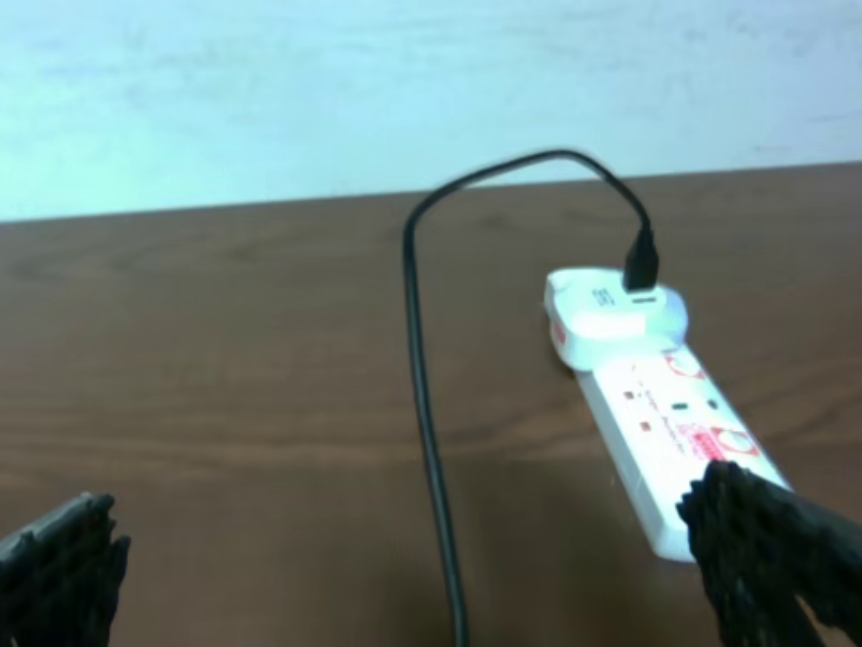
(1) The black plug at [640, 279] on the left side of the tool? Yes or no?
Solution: No
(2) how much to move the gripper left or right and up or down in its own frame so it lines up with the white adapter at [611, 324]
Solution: 122 mm right; 59 mm down
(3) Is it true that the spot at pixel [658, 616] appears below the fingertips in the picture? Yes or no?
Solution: Yes
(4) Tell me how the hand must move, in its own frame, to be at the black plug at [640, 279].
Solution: 142 mm right; 41 mm down; 232 mm forward
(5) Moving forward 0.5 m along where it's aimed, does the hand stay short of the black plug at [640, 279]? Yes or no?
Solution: No
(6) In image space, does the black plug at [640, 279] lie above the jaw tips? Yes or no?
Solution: Yes
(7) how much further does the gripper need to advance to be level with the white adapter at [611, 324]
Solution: 211 mm
